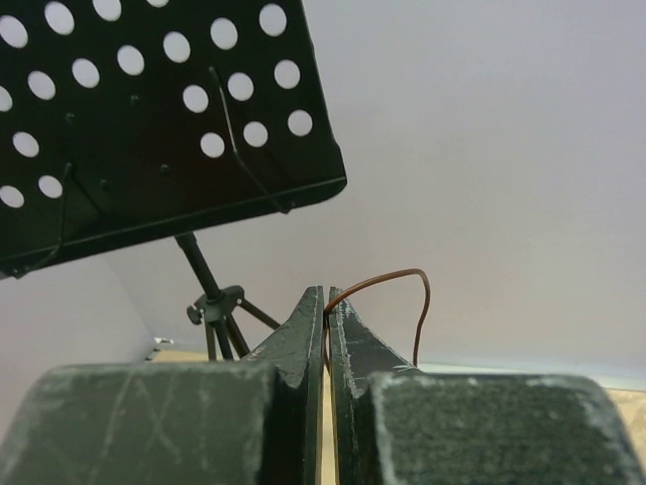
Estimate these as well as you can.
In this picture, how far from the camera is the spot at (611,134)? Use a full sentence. The spot at (611,134) has a depth from the camera of 45.2 cm.
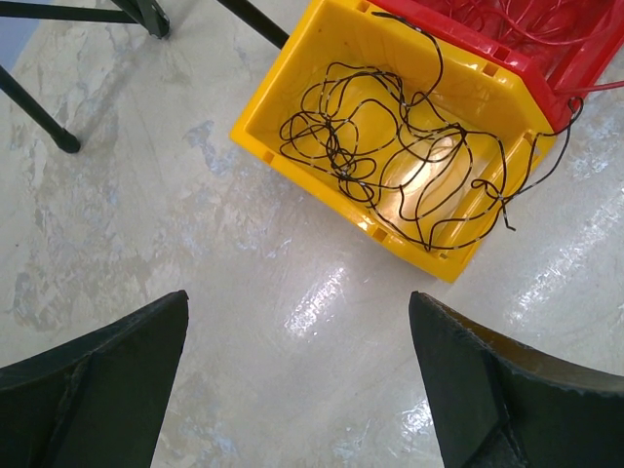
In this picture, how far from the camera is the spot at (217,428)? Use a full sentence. The spot at (217,428) has a depth from the camera of 33.7 cm.
